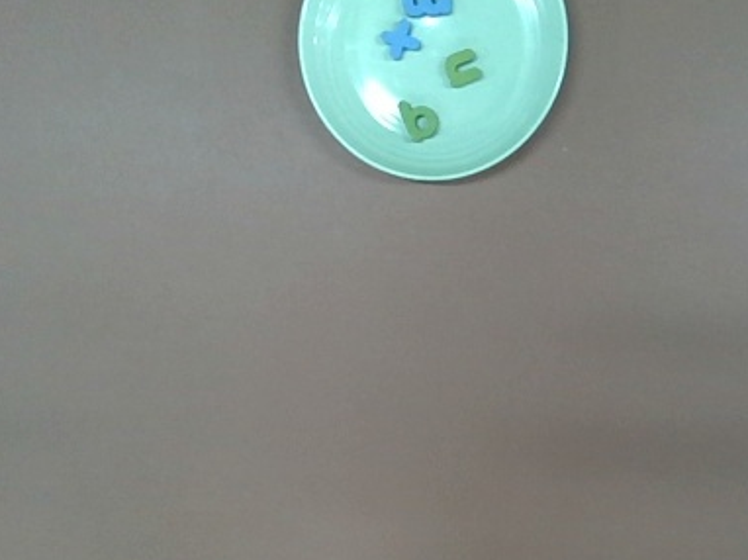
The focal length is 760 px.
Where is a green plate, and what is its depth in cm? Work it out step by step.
Location: (433, 112)
Opposite edges: (298, 38), (566, 38)
Size in the image = 566 − 298 = 268 px
Physical size ≈ 19.9 cm
Distance from the camera = focal length × physical size / size in the image = 760 × 19.9 / 268 = 56.4 cm
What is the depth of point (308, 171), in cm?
60.5
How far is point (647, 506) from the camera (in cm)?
64.9
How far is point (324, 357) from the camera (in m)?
0.633
